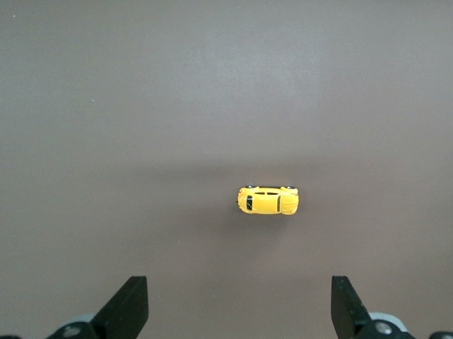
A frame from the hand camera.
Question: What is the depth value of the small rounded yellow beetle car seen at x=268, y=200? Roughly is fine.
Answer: roughly 21in

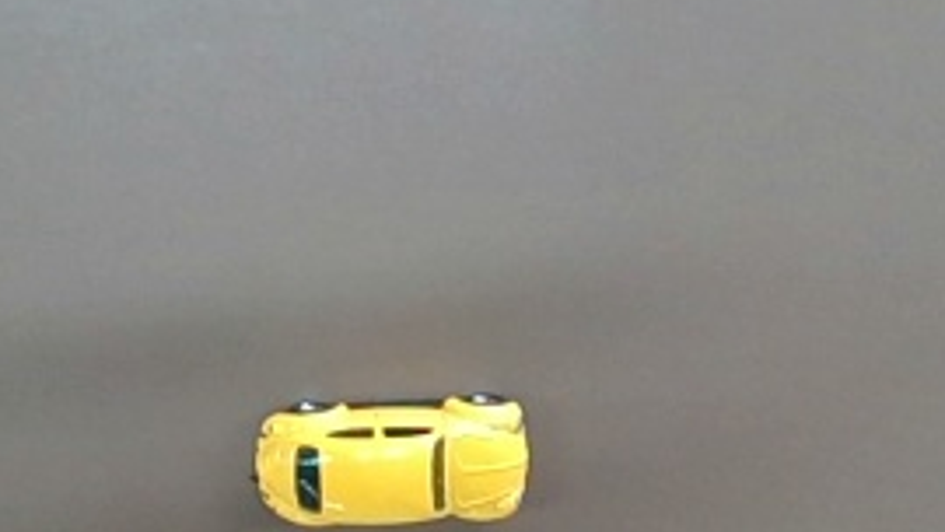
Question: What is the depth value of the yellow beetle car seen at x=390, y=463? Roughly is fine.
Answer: roughly 20in

